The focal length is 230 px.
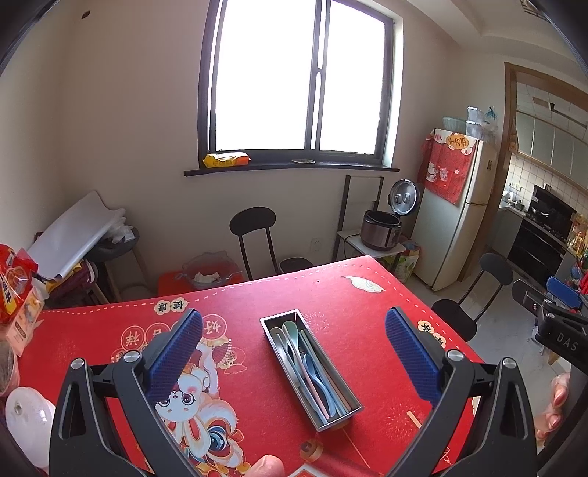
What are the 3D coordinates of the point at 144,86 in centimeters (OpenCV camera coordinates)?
(-75.1, -80.3, 74.8)

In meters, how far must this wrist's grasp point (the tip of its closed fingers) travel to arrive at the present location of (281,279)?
0.567

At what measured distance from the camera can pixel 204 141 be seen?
1.113m

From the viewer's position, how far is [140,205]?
103.1 centimetres

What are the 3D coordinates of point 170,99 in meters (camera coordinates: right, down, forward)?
(-0.619, -0.742, 0.854)

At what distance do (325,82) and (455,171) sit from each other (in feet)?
3.838

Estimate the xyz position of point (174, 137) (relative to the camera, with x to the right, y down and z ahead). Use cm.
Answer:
(-61.1, -55.6, 96.4)

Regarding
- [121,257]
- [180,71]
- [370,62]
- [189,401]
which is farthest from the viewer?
[370,62]

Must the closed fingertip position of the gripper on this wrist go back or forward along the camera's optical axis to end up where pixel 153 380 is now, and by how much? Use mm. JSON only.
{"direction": "back", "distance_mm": 72}

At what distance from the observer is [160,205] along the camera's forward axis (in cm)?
108.7

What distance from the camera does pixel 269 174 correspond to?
1.273 metres

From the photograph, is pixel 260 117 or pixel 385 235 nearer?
pixel 260 117

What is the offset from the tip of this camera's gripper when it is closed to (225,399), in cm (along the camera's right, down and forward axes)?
(-13.0, 26.7, 22.0)

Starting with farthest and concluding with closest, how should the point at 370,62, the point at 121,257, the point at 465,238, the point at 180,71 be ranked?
the point at 465,238 > the point at 370,62 > the point at 121,257 > the point at 180,71

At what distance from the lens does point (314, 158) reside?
1.473m

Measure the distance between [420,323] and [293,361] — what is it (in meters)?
0.379

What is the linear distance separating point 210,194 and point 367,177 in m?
1.108

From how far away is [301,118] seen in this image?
4.304 feet

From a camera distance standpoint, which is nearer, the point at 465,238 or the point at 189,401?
the point at 189,401

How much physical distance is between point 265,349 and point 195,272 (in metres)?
0.949

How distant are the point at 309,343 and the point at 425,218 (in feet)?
5.784

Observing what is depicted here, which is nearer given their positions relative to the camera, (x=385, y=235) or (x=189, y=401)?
(x=189, y=401)

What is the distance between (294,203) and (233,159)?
1.603 ft

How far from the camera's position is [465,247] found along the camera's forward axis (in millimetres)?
1579

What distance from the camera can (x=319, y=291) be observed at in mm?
655

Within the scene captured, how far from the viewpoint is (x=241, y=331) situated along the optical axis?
1.667ft

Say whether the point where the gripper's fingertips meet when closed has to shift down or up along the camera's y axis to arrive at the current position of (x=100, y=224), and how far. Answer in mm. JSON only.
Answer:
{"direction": "up", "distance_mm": 133}
